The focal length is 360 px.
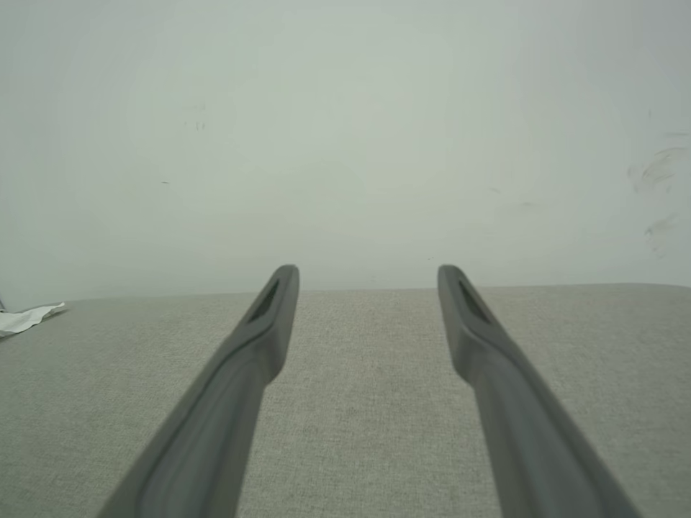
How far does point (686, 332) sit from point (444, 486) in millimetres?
303

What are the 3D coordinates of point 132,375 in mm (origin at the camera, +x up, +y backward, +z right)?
(-121, -370, -221)

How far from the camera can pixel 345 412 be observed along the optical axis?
28.4 cm

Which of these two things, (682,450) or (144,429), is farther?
(144,429)

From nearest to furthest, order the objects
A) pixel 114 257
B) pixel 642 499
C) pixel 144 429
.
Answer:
pixel 642 499 < pixel 144 429 < pixel 114 257

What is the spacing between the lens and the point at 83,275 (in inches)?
32.35

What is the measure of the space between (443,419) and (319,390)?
4.25 inches

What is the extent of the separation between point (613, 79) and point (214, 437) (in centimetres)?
64.5

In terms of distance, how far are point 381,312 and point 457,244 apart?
0.842 feet

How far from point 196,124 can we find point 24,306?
0.726 meters

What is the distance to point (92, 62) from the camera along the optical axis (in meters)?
0.624

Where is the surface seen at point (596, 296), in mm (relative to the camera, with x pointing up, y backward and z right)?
(-46, -405, 304)

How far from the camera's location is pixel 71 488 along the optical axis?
0.843 feet

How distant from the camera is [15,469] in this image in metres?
0.279

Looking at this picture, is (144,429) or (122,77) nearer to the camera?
(144,429)

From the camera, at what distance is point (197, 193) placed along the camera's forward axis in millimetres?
680

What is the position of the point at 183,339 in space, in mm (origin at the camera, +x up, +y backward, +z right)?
(-95, -424, -191)

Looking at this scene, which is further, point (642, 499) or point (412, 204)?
point (412, 204)

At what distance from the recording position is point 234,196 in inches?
26.18

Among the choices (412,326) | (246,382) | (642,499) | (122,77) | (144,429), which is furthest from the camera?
(122,77)

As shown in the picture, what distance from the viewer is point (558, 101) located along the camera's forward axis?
1.626ft

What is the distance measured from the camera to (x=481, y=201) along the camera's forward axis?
57.5 cm

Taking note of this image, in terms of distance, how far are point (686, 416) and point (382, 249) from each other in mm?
468
